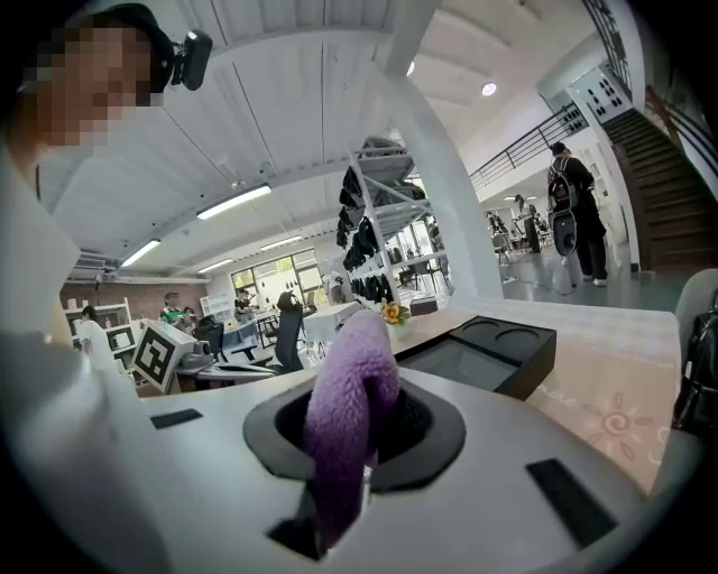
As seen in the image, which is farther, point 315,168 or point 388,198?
point 315,168

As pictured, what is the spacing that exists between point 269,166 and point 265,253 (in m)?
3.026

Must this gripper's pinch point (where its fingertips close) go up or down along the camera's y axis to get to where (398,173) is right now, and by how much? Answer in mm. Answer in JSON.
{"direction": "up", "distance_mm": 1114}

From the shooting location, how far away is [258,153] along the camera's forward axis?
1598 mm

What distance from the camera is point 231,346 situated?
189.1cm

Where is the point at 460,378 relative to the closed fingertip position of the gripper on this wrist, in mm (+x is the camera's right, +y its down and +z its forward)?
(155, 86, 106)

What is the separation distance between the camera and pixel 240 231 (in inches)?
133.55

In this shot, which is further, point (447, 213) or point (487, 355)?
point (447, 213)

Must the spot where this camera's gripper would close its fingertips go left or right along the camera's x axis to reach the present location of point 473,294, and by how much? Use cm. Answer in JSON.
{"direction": "right", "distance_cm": 72.3}

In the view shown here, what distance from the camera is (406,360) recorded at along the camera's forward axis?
0.326m

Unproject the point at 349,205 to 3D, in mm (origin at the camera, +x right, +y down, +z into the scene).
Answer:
(-103, -683, 1368)

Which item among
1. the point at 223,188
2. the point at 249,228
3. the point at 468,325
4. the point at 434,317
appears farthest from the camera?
the point at 249,228

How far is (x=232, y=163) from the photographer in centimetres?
155.8

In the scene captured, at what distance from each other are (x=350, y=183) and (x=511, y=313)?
3.861 feet

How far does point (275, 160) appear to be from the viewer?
73.01 inches

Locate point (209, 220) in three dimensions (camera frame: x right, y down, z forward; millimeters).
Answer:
(-2883, -1234, 2448)

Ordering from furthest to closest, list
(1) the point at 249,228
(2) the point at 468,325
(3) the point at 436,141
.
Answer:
(1) the point at 249,228 → (3) the point at 436,141 → (2) the point at 468,325

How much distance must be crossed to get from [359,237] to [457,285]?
2.484 ft

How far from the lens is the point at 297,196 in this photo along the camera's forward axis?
2955 mm

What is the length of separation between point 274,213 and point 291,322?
299.3cm

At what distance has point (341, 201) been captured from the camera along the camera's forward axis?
4.463 ft

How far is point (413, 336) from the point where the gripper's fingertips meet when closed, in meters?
0.529

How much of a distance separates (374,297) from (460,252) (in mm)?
699

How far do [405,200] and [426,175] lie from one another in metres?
0.231

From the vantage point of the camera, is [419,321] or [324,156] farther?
[324,156]

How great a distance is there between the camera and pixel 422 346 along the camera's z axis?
348 millimetres

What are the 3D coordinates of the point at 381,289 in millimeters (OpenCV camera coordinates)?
(147, 33, 1206)
